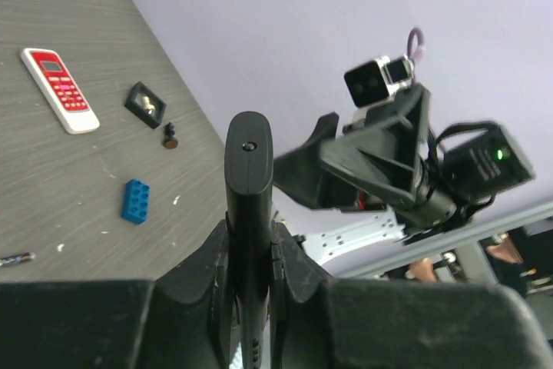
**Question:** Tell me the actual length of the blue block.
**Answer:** It's 65 millimetres long.

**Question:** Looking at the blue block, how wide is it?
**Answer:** 35 millimetres

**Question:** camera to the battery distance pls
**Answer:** Approximately 337 millimetres.

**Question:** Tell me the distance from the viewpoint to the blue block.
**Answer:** Roughly 499 millimetres from the viewpoint.

